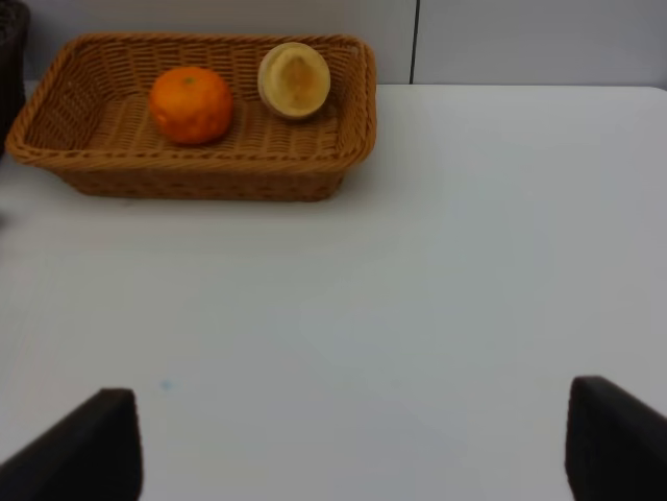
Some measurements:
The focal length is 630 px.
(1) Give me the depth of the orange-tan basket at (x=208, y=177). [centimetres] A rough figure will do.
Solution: 56
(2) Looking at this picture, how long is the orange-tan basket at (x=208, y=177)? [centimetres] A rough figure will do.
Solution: 32
